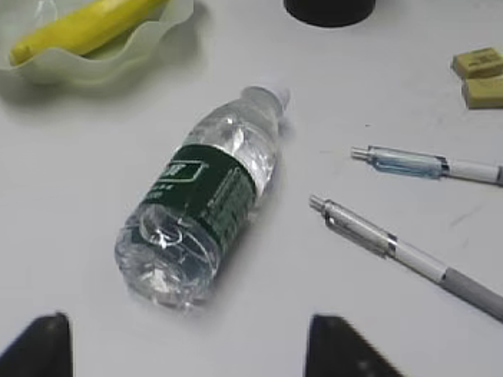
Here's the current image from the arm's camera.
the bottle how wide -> 5.6 centimetres or so.
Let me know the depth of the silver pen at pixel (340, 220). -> Roughly 43.6 centimetres from the viewpoint.
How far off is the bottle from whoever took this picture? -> That's 37.7 centimetres.
